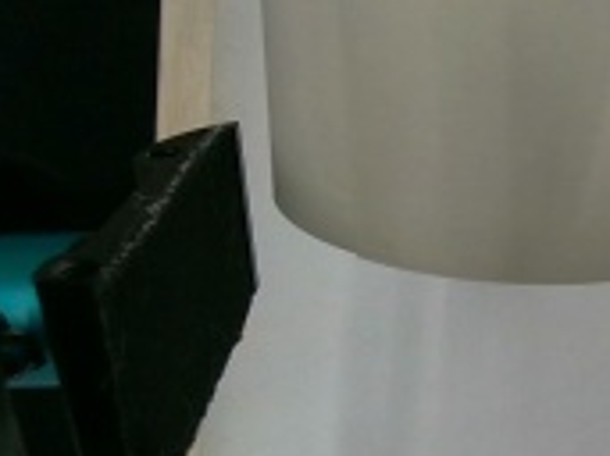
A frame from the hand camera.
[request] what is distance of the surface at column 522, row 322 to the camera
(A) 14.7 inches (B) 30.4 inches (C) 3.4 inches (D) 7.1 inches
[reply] D
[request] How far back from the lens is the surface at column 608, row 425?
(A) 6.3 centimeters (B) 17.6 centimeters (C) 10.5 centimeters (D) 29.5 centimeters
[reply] B
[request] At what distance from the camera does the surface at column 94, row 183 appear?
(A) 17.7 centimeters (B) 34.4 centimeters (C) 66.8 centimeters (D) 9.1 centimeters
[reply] B
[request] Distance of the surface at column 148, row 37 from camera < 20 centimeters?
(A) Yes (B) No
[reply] B
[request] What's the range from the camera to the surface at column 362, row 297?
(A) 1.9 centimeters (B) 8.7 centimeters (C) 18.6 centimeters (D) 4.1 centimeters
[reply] C
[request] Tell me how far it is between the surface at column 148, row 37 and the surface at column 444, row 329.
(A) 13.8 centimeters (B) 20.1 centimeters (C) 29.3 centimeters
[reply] B
